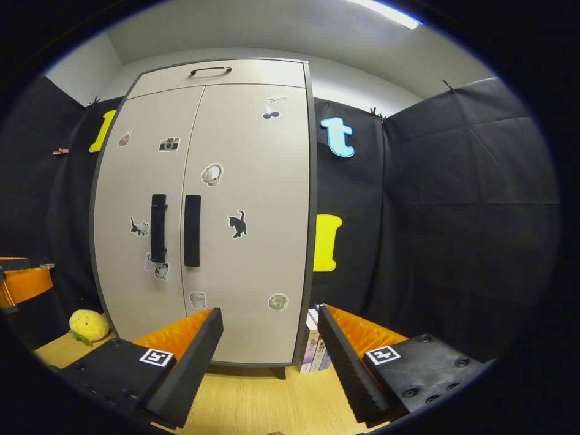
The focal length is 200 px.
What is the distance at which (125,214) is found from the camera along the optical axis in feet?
1.04

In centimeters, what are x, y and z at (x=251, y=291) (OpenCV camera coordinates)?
(-7.4, 16.6, 35.8)

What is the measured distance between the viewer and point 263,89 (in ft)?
1.19

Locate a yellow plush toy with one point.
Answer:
(89, 325)

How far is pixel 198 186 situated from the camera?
1.116ft

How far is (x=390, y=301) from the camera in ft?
2.53

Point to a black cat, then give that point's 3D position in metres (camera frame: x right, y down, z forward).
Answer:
(238,224), at (-0.094, 0.015, 0.352)

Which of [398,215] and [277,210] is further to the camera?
[398,215]

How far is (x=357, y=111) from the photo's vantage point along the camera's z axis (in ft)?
3.04

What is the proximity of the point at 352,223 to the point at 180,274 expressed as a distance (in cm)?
79.4

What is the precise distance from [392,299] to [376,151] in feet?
2.82

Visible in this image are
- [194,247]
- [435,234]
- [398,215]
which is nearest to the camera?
[194,247]

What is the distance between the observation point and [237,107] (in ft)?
1.16

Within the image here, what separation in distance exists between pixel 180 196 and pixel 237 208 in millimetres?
118

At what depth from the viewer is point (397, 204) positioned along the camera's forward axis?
2.806ft

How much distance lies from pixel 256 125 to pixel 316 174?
0.17 metres

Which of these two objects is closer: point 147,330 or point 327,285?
point 147,330

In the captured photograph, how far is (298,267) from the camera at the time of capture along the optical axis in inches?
14.69

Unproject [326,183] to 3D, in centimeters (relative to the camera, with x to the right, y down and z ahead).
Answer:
(17.0, -17.8, 88.8)
